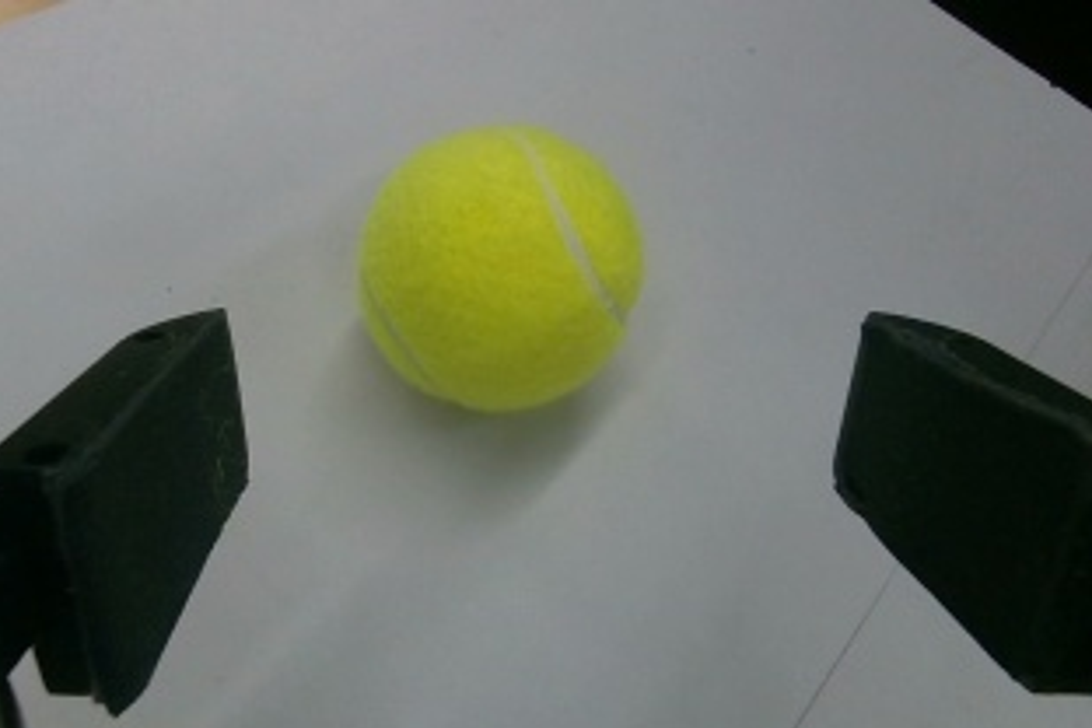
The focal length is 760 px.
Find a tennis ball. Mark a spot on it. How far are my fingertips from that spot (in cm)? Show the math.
Where the fingertips would meet: at (526, 387), depth ≈ 10.8 cm
Tennis ball: at (502, 246), depth ≈ 15.5 cm
Ahead = object depth - fingertip depth = 15.5 - 10.8 = 4.7 cm
Right of the fingertips ≈ -0.3 cm
Down from the fingertips ≈ -3.1 cm
Total distance = sqrt(ahead^2 + right^2 + down^2) = sqrt(4.7^2 + (-0.3)^2 + (-3.1)^2) = 5.6 cm
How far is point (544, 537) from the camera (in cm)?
18.8
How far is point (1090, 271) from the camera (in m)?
0.28
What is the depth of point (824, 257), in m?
0.26
